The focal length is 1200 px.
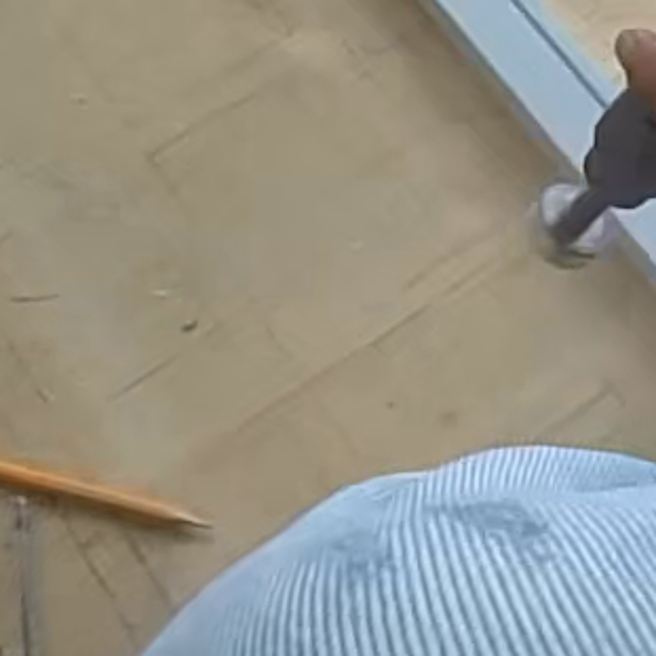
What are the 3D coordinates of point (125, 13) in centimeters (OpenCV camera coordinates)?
(-10.9, -17.0, 64.9)

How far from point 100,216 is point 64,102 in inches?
2.69

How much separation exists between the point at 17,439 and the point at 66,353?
4.6 cm

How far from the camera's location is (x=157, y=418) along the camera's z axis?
0.58 m

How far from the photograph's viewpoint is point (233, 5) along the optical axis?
2.124 ft

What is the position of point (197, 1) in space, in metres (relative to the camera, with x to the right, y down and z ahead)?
(-0.071, -0.178, 0.650)

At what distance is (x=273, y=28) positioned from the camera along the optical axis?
0.64m

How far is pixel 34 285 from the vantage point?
0.59m

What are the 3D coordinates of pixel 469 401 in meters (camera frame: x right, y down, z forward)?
(0.068, 0.035, 0.580)

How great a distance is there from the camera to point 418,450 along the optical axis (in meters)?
0.57

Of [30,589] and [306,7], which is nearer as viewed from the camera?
[30,589]

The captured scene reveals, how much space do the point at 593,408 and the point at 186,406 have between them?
0.638 feet

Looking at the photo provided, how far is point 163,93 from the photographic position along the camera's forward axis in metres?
0.63

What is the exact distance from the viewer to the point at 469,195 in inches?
24.01

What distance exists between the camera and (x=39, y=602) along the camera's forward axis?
54.9 cm

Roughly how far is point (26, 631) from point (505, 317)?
26.3cm

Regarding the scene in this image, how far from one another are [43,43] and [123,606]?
0.30 meters

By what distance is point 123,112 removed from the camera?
2.044 ft

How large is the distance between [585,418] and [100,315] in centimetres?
23.9

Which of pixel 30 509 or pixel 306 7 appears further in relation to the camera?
pixel 306 7
